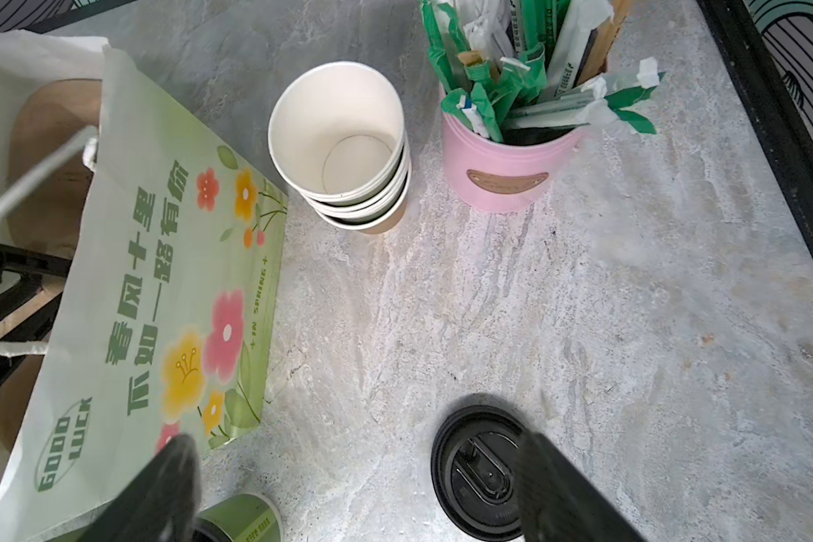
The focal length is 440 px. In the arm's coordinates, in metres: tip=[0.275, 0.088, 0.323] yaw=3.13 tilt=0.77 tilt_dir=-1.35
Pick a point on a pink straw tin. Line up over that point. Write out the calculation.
Pink straw tin: pixel (511, 168)
Where the gripper would land: (426, 369)
Offset right in the picture ≈ 0.070 m
Offset up in the picture ≈ 0.128 m
Picture right, in the arm's axes = (cos(yaw), sin(yaw)) = (cos(3.13), sin(3.13)) = (-1.000, 0.012)
Picture up, in the arm's axes = (-sin(yaw), cos(yaw)) = (-0.012, -1.000)
Move = offset right × picture right + offset up × picture up = 0.070 × (-1.000, 0.012) + 0.128 × (-0.012, -1.000) = (-0.072, -0.127) m
Goal = tip + move = (0.275, 0.088) + (-0.072, -0.127) = (0.203, -0.039) m
Length of the move = √((-0.072)² + (-0.127)²) = 0.146 m
Already lined up (within 0.02 m)? 0.146 ≥ 0.02, so no
